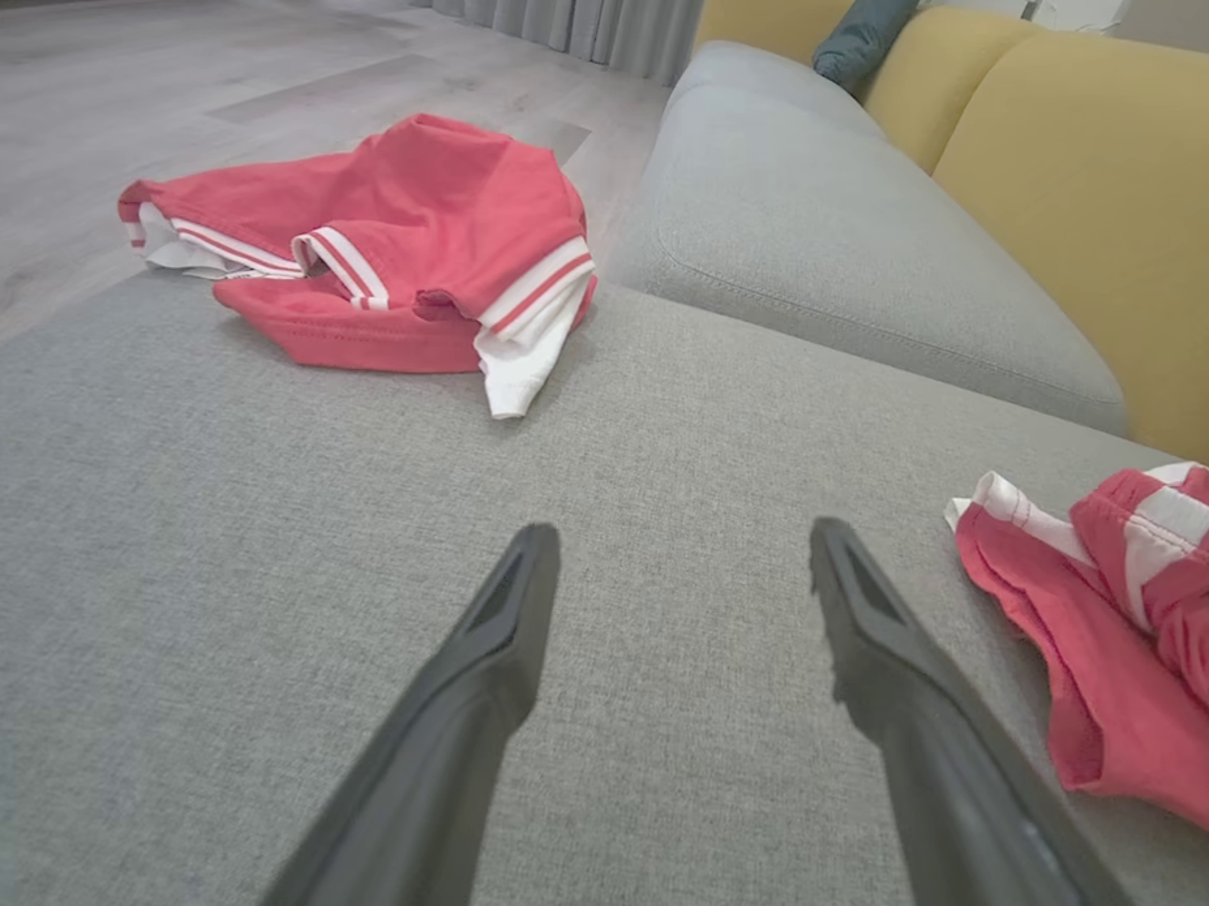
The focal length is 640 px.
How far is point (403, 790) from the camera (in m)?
0.062
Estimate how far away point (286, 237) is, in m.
0.327
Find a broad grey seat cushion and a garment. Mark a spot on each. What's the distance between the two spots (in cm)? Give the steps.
Broad grey seat cushion: pixel (179, 527), depth: about 19.2 cm
Garment: pixel (394, 250), depth: about 30.8 cm
Gap in the image plane: about 12.8 cm
Depth gap = 30.8 - 19.2 = 11.6 cm
Straight-line distance = sqrt(gap in the image plane^2 + depth gap^2) = sqrt(12.8^2 + 11.6^2) = 17.3 cm
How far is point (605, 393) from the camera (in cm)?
29.9
